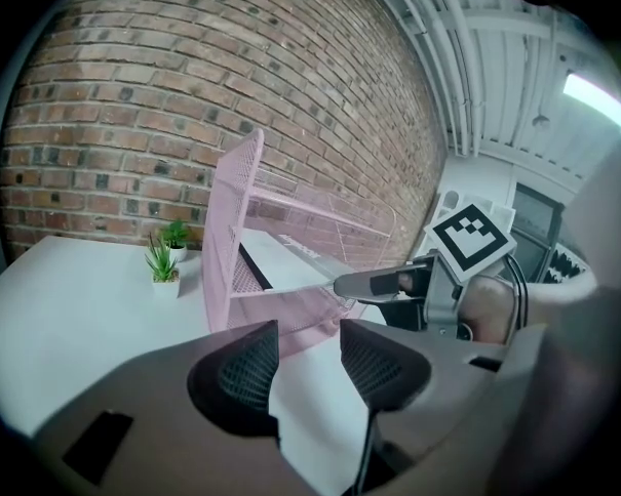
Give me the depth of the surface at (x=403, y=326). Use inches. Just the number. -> 5.6
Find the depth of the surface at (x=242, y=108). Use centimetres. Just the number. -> 32.6
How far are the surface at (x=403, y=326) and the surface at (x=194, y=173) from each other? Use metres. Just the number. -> 0.543
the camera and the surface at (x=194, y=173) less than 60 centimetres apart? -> yes
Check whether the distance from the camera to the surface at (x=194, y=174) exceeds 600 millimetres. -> no
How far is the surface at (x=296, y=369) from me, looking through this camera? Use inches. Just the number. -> 8.5
